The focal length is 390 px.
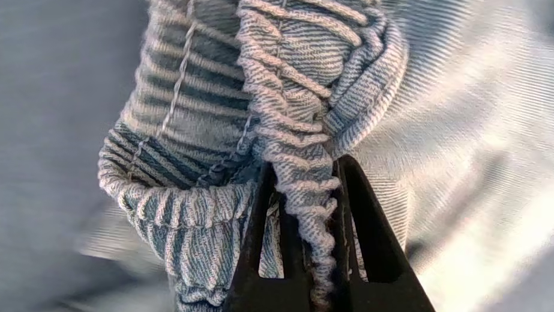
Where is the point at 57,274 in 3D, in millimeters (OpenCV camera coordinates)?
(-96, 52, 166)

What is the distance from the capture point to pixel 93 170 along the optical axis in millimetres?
157

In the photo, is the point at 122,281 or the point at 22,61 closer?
the point at 22,61

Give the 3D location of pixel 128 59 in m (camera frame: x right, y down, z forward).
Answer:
(-0.057, -0.037, 0.148)

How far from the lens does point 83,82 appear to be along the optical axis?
0.14 meters

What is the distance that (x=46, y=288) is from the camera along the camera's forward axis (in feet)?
0.55

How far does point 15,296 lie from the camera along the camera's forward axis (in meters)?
0.16

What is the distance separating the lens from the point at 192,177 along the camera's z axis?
0.15m

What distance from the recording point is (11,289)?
16.1cm

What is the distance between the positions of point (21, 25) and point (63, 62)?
17 mm

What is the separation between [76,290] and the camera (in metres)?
0.17

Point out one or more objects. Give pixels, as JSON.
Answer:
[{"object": "ribbed waistband", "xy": [303, 68]}]

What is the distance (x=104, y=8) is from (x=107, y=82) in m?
0.03

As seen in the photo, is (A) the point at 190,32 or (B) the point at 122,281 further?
(B) the point at 122,281

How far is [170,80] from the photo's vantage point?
0.453 feet

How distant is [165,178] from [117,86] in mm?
41
